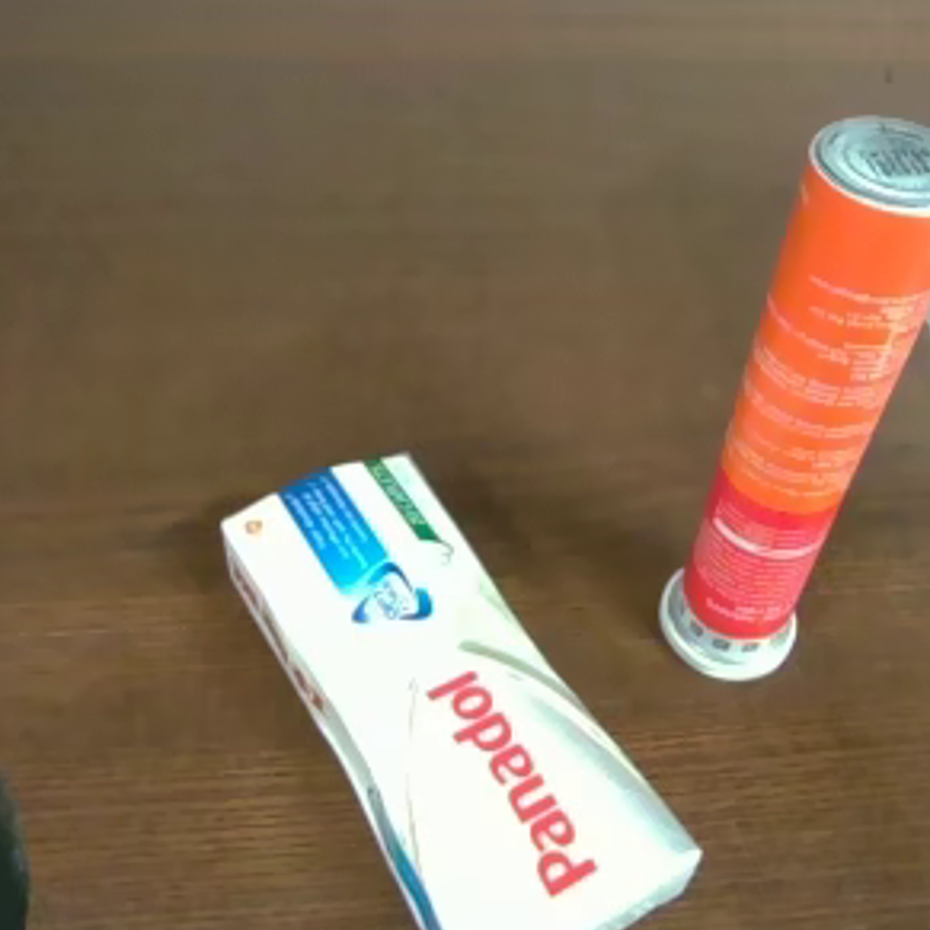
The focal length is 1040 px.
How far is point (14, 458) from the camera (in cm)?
28.9
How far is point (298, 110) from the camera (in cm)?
42.2
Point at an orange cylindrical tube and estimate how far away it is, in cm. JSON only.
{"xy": [890, 180], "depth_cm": 16.1}
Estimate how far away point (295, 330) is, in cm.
33.3
